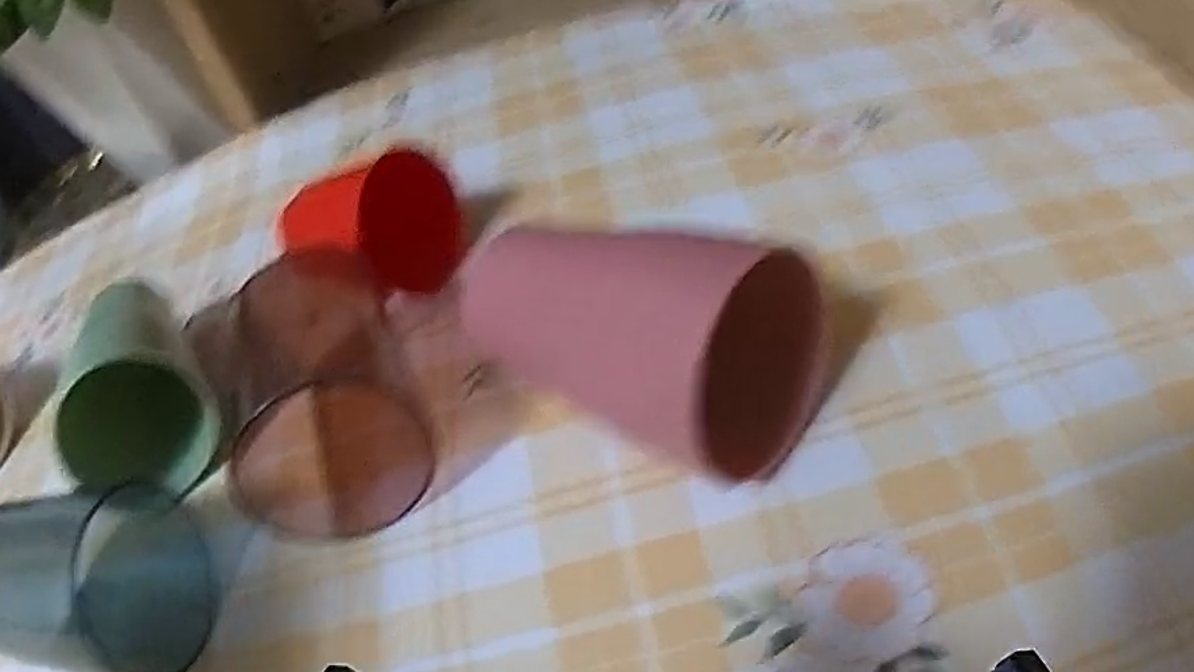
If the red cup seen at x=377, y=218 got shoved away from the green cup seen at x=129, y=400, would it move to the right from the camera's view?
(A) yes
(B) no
(A) yes
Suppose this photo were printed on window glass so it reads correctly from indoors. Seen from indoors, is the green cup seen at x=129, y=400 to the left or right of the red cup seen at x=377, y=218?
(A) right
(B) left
(B) left
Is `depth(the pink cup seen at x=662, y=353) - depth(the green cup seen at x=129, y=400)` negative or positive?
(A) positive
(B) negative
(B) negative
